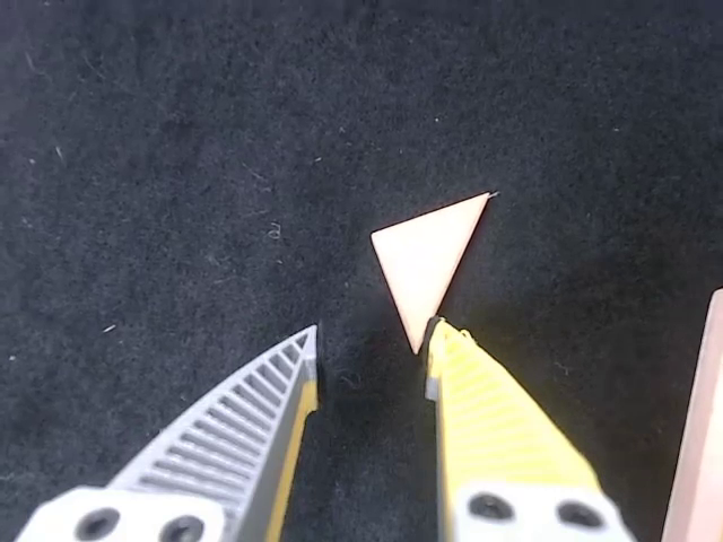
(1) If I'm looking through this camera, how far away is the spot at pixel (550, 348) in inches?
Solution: It's 5.8 inches away.
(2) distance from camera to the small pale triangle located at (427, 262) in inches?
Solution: I'd estimate 5.9 inches.
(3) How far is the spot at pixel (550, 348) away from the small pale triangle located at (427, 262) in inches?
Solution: That's roughly 1.7 inches.
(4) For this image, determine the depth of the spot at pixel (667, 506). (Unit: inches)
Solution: 5.7 inches or so.
